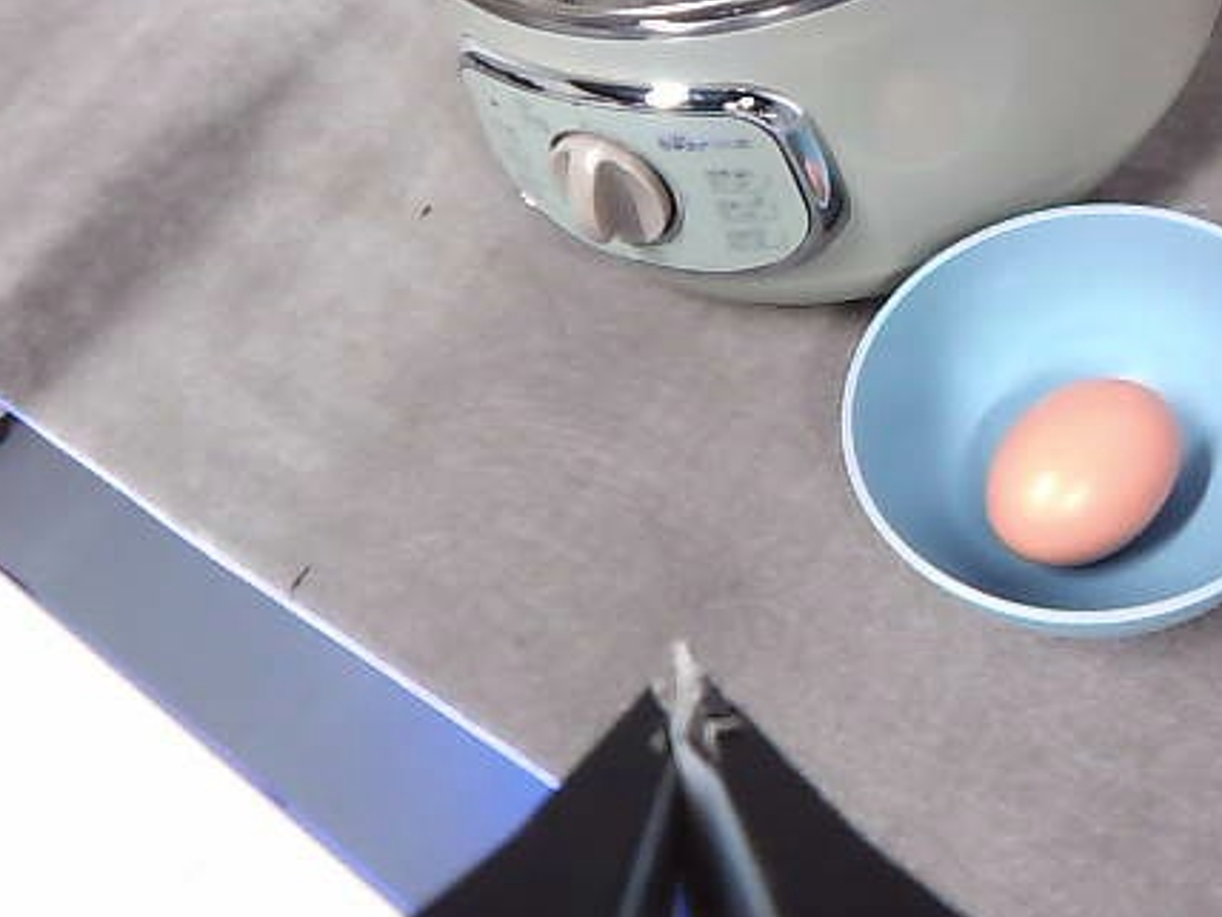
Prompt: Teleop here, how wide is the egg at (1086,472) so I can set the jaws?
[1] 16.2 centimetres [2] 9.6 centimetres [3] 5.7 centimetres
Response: [3] 5.7 centimetres

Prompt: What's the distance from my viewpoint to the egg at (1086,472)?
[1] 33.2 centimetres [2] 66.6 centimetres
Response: [1] 33.2 centimetres

